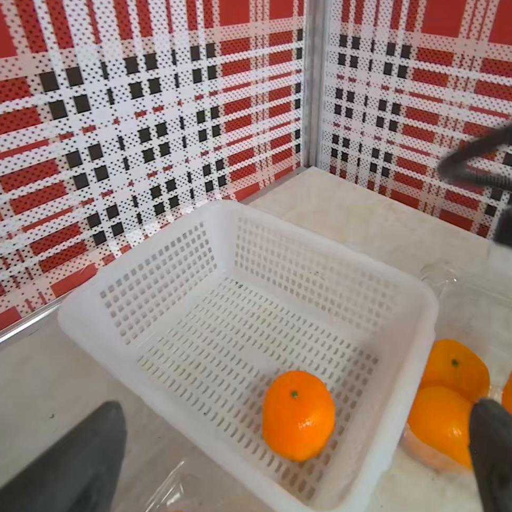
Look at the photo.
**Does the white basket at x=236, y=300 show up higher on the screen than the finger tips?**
yes

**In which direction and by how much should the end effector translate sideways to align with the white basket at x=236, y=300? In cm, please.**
8.6 cm left

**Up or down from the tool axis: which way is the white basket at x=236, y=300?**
down

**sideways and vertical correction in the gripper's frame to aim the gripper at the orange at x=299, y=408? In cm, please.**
0.3 cm right; 21.4 cm down

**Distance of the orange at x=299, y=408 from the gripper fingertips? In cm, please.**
26.9 cm

